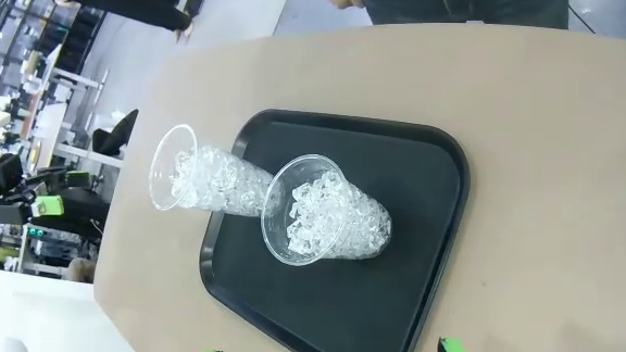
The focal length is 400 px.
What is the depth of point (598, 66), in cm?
24.5
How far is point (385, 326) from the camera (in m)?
0.376
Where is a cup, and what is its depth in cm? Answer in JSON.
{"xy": [316, 217], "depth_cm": 31.4}
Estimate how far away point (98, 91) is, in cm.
379.3
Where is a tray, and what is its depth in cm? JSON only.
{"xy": [350, 317], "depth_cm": 41.0}
